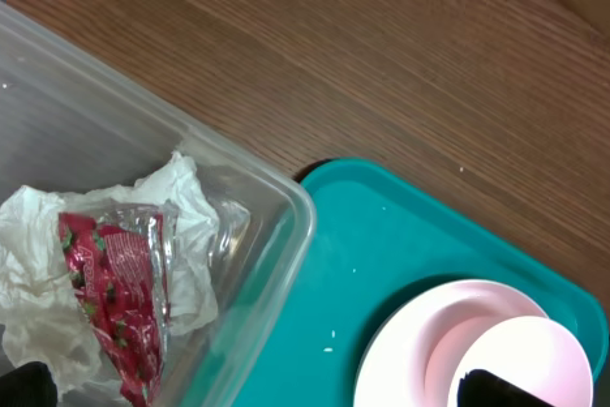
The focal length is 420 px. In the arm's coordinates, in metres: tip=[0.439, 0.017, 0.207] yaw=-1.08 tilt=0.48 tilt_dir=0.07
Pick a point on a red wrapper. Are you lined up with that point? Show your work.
Red wrapper: at (116, 243)
Where the gripper would land: (199, 282)
Error right in the picture ~ -0.047 m
Error up in the picture ~ 0.026 m
Picture right, in the arm's axes = (cos(yaw), sin(yaw)) = (cos(-1.08), sin(-1.08)) = (0.471, -0.882)
Picture up, in the arm's axes = (-sin(yaw), cos(yaw)) = (0.882, 0.471)
Move = error right * picture right + error up * picture up = -0.047 * (0.471, -0.882) + 0.026 * (0.882, 0.471) = (0.001, 0.054) m
Goal = tip + move = (0.439, 0.017) + (0.001, 0.054) = (0.440, 0.071) m
Length of the move = sqrt(0.001**2 + 0.054**2) = 0.054 m
Lined up (within 0.02 m)? 0.054 >= 0.02, so no
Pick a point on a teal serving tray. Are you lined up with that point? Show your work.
Teal serving tray: at (396, 245)
Where the gripper would land: (199, 282)
Error right in the picture ~ 0.155 m
Error up in the picture ~ 0.021 m
Picture right, in the arm's axes = (cos(yaw), sin(yaw)) = (cos(-1.08), sin(-1.08)) = (0.471, -0.882)
Picture up, in the arm's axes = (-sin(yaw), cos(yaw)) = (0.882, 0.471)
Move = error right * picture right + error up * picture up = 0.155 * (0.471, -0.882) + 0.021 * (0.882, 0.471) = (0.092, -0.127) m
Goal = tip + move = (0.439, 0.017) + (0.092, -0.127) = (0.531, -0.110) m
Length of the move = sqrt(0.092**2 + (-0.127)**2) = 0.157 m
Lined up (within 0.02 m)? 0.157 >= 0.02, so no
